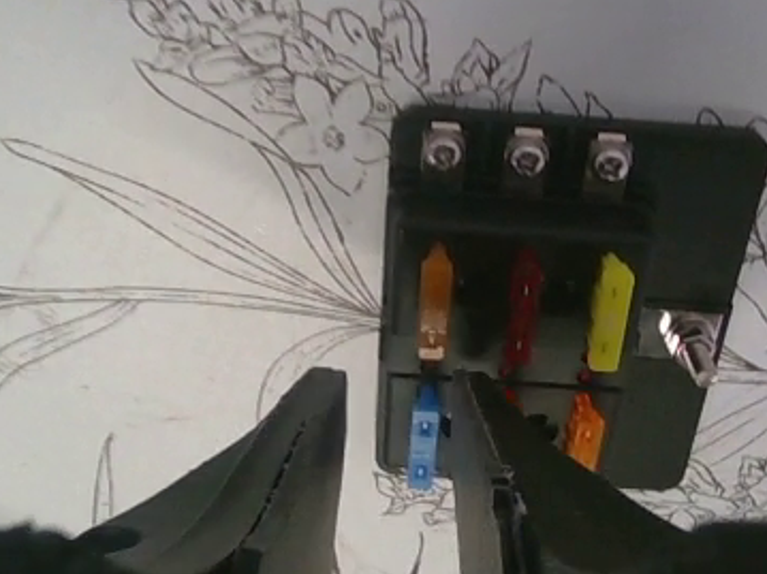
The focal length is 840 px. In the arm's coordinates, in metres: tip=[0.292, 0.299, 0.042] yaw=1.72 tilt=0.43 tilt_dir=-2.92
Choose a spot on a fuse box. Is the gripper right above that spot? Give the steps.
Fuse box: at (565, 295)
Spot straight below the gripper: (382, 355)
Offset right in the picture ≈ 0.033 m
Offset up in the picture ≈ 0.014 m
Picture right, in the arm's axes = (cos(yaw), sin(yaw)) = (cos(1.72), sin(1.72)) = (-0.149, 0.989)
Picture up, in the arm's axes = (-sin(yaw), cos(yaw)) = (-0.989, -0.149)
Move = offset right × picture right + offset up × picture up = 0.033 × (-0.149, 0.989) + 0.014 × (-0.989, -0.149) = (-0.019, 0.031) m
New position = tip + move = (0.292, 0.299) + (-0.019, 0.031) = (0.273, 0.330) m
Distance to move = √((-0.019)² + 0.031²) = 0.036 m
Lined up (within 0.02 m)? 0.036 ≥ 0.02, so no
